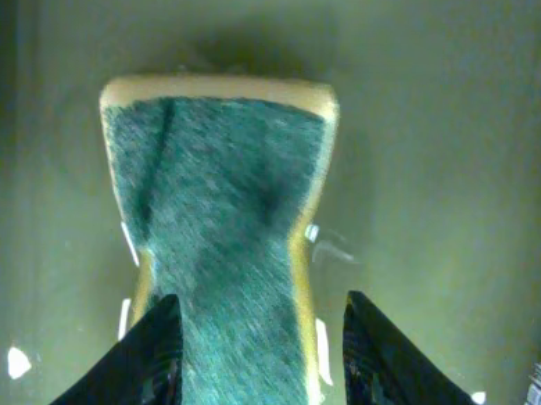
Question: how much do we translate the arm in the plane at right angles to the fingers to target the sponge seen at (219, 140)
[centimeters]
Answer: 1.0 to the left, 3.0 up

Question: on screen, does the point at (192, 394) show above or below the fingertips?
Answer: below

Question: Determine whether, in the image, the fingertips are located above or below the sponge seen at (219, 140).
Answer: below

